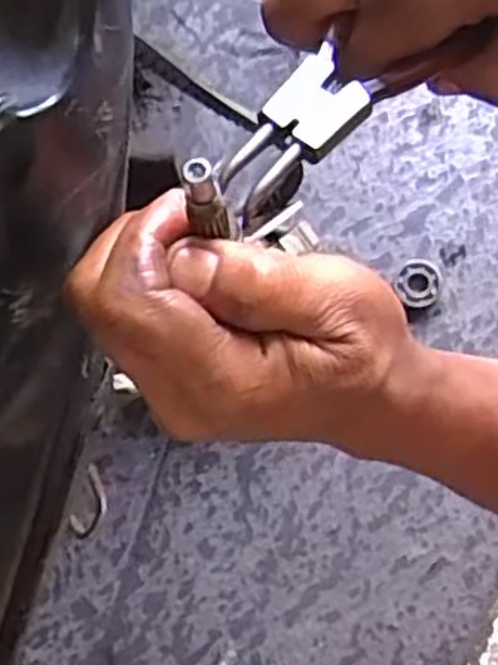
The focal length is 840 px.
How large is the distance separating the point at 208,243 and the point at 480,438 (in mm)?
140

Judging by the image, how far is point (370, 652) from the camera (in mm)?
634

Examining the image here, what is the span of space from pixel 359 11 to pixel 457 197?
1.474 feet

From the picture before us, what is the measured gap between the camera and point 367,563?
648mm

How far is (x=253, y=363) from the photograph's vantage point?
0.247 meters

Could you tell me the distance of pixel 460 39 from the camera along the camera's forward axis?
0.263 meters

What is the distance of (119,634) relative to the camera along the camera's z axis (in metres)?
0.655

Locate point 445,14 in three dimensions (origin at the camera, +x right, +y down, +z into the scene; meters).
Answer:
(0.060, -0.098, 0.252)

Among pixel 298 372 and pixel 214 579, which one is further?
pixel 214 579

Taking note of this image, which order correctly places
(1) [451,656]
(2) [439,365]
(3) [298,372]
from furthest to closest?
(1) [451,656]
(2) [439,365]
(3) [298,372]

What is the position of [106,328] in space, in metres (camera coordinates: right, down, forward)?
(-0.040, -0.001, 0.239)

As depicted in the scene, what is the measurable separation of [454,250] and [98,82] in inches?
18.55

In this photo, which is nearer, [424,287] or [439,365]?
[439,365]

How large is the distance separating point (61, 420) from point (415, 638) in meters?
0.406

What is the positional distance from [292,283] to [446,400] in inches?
3.70

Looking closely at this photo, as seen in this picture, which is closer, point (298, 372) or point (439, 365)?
point (298, 372)

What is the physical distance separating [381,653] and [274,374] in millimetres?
456

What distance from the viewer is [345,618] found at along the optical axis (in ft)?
2.108

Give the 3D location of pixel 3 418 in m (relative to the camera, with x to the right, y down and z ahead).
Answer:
(-0.093, 0.032, 0.331)

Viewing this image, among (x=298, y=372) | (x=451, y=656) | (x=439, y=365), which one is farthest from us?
(x=451, y=656)

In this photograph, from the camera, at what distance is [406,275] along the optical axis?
26.70 inches

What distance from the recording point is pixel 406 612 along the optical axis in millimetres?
638

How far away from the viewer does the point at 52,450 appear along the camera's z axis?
0.342 m
